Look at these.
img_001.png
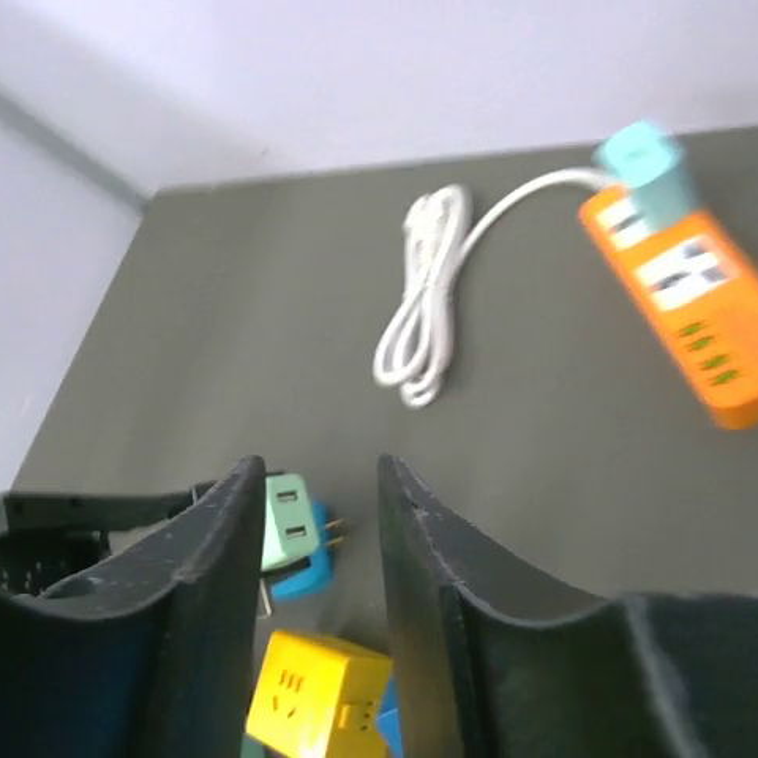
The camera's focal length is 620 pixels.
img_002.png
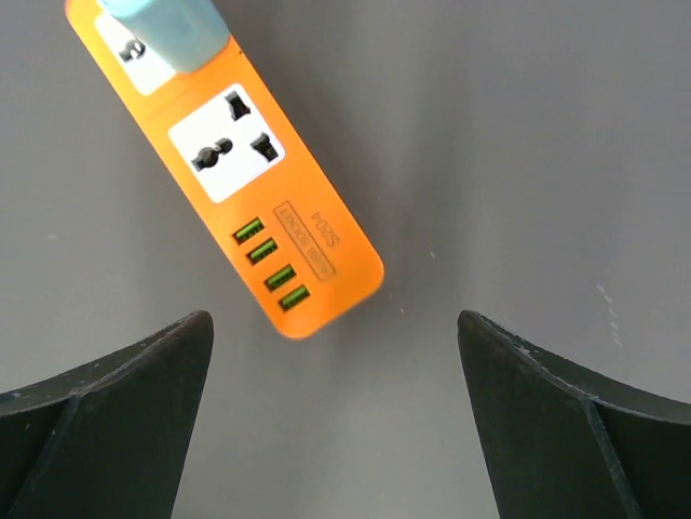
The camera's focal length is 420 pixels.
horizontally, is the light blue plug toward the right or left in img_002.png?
left
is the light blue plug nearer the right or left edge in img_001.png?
right
